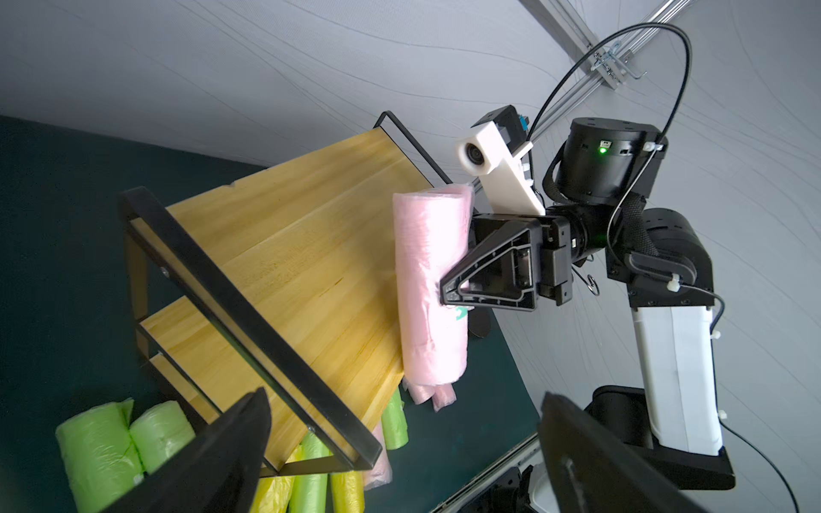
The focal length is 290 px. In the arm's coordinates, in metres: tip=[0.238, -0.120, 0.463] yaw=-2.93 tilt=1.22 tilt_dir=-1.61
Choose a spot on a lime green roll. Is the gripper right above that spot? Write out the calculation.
Lime green roll: pixel (98, 451)
Spot straight below the gripper: (300, 445)
Error right in the picture ≈ -0.128 m
Error up in the picture ≈ 0.012 m (measured parallel to the ground, though from here the point appears below the landing spot)
Picture right, in the arm's axes = (cos(yaw), sin(yaw)) = (cos(-2.93), sin(-2.93)) = (-0.978, -0.210)
Picture up, in the arm's axes = (-sin(yaw), cos(yaw)) = (0.210, -0.978)
Move = error right · picture right + error up · picture up = -0.128 · (-0.978, -0.210) + 0.012 · (0.210, -0.978) = (0.128, 0.015) m
Goal = tip + move = (0.238, -0.120) + (0.128, 0.015) = (0.366, -0.105) m
Length of the move = √(0.128² + 0.015²) = 0.129 m
Lined up (within 0.02 m)? 0.129 ≥ 0.02, so no
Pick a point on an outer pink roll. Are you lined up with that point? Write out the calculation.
Outer pink roll: pixel (431, 214)
Spot straight below the gripper: (300, 445)
Error right in the picture ≈ 0.037 m
Error up in the picture ≈ 0.124 m
Picture right, in the arm's axes = (cos(yaw), sin(yaw)) = (cos(-2.93), sin(-2.93)) = (-0.978, -0.210)
Picture up, in the arm's axes = (-sin(yaw), cos(yaw)) = (0.210, -0.978)
Move = error right · picture right + error up · picture up = 0.037 · (-0.978, -0.210) + 0.124 · (0.210, -0.978) = (-0.010, -0.129) m
Goal = tip + move = (0.238, -0.120) + (-0.010, -0.129) = (0.228, -0.249) m
Length of the move = √((-0.010)² + (-0.129)²) = 0.129 m
Lined up (within 0.02 m)? 0.129 ≥ 0.02, so no
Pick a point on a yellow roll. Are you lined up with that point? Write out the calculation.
Yellow roll: pixel (346, 483)
Spot straight below the gripper: (300, 445)
Error right in the picture ≈ 0.169 m
Error up in the picture ≈ -0.011 m
Picture right, in the arm's axes = (cos(yaw), sin(yaw)) = (cos(-2.93), sin(-2.93)) = (-0.978, -0.210)
Picture up, in the arm's axes = (-sin(yaw), cos(yaw)) = (0.210, -0.978)
Move = error right · picture right + error up · picture up = 0.169 · (-0.978, -0.210) + (-0.011) · (0.210, -0.978) = (-0.168, -0.025) m
Goal = tip + move = (0.238, -0.120) + (-0.168, -0.025) = (0.070, -0.145) m
Length of the move = √((-0.168)² + (-0.025)²) = 0.170 m
Lined up (within 0.02 m)? 0.170 ≥ 0.02, so no
